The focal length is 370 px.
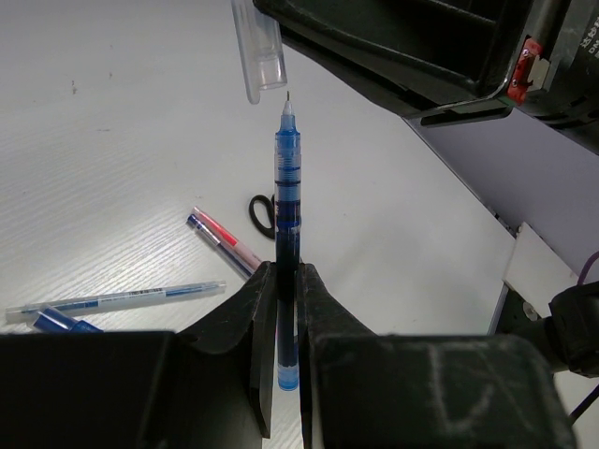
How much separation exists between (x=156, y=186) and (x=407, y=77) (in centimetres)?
27.6

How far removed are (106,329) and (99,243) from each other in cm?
6.8

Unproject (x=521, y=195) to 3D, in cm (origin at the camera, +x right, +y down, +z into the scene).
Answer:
(40.0, -6.2, 66.1)

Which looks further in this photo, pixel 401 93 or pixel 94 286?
pixel 94 286

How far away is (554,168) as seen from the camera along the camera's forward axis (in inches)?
24.13

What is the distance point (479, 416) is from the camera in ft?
0.10

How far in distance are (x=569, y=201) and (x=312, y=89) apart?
0.48 metres

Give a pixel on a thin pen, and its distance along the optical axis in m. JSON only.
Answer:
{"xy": [117, 301], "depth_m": 0.273}

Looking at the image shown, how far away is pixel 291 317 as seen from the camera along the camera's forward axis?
0.14m

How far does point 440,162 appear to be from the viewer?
2.113ft

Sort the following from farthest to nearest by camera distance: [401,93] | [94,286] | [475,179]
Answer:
[475,179] → [94,286] → [401,93]

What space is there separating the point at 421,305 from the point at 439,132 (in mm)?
391

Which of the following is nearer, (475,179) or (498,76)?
(498,76)

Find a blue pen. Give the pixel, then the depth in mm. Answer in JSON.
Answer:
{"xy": [287, 187], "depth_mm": 137}

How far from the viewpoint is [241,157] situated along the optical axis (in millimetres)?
412

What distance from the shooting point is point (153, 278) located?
0.30 meters

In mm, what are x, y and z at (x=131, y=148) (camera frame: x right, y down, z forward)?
(-163, -78, 348)

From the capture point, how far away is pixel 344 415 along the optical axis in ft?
0.10

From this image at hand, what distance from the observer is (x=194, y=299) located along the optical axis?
1.003 feet
